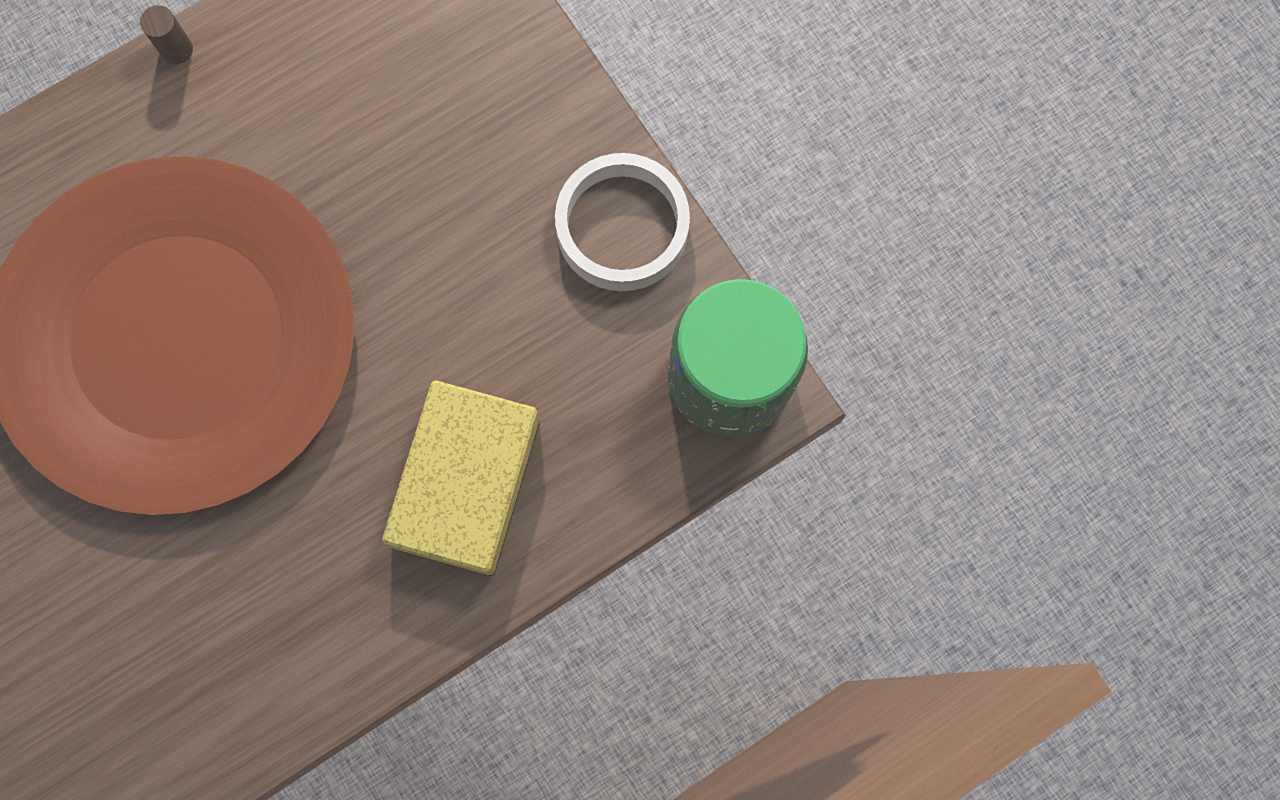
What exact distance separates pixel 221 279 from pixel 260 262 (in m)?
0.029

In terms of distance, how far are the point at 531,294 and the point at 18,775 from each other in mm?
458

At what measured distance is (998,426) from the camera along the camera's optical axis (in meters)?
1.832

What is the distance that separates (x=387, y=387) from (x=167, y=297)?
0.540ft

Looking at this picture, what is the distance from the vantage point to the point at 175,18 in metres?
0.987

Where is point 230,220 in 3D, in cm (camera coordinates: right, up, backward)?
(-28.3, 12.4, -98.9)

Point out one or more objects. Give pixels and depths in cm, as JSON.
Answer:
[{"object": "cylinder", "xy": [166, 34], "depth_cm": 98.0}, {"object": "plate", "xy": [171, 335], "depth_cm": 97.7}]

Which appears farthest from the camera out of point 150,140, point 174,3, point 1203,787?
point 174,3

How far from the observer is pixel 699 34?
1937 mm

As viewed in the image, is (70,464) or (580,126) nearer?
(70,464)

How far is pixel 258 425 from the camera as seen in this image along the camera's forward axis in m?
0.960

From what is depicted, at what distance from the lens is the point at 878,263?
1874 mm

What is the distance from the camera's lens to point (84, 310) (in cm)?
98.0

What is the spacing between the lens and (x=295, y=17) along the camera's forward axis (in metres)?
1.030

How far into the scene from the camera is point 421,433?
36.66 inches

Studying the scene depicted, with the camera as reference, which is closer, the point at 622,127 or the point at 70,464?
the point at 70,464

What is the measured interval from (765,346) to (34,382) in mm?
491

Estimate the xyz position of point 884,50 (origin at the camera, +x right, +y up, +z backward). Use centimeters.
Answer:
(33.1, 47.3, -193.6)
